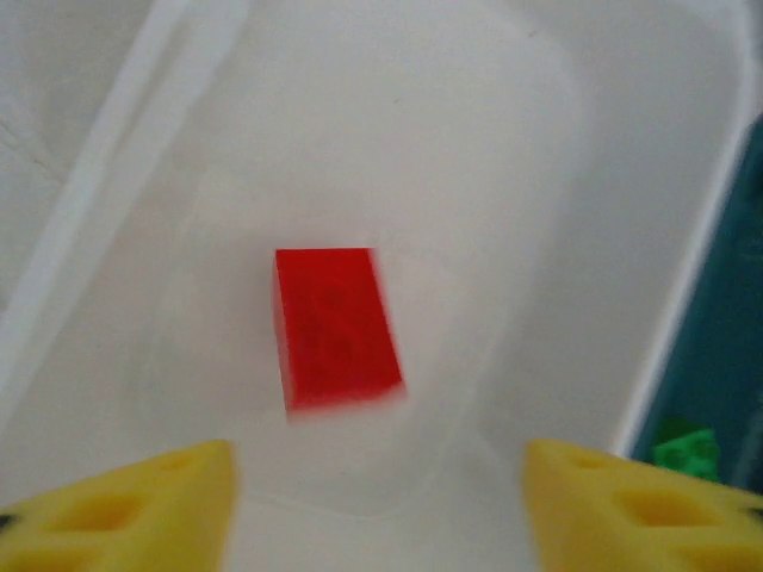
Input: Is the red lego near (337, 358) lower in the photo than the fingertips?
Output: No
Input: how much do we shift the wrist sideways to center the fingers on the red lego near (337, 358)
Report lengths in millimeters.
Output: Left 11 mm
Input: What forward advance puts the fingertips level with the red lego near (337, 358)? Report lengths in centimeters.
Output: 4.2 cm
